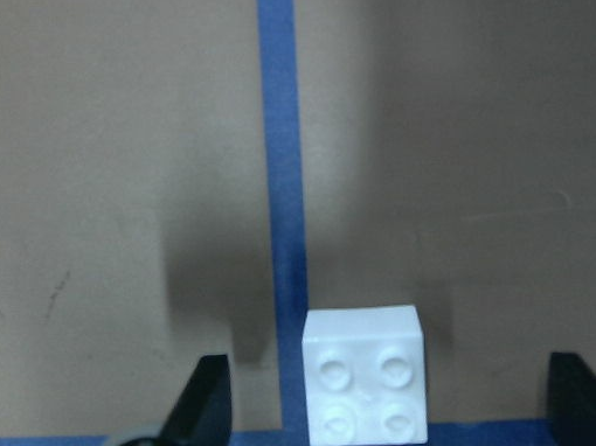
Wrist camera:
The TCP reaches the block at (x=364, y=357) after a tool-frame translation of 1 cm to the left, 1 cm up and 1 cm back.
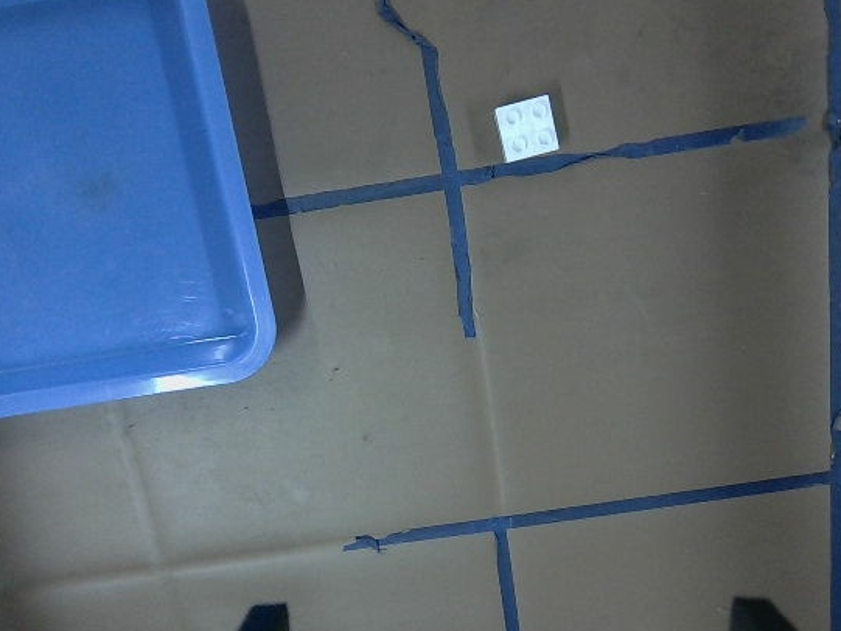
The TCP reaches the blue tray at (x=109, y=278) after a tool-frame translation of 24 cm to the left, 7 cm up and 32 cm forward.
